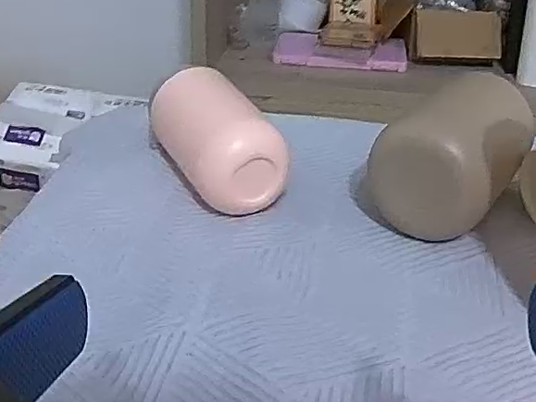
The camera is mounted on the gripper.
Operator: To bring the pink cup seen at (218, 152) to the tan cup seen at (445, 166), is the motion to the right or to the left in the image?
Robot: Right.
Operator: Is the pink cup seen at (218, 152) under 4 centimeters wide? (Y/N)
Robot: N.
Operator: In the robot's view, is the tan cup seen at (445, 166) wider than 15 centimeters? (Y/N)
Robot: N.
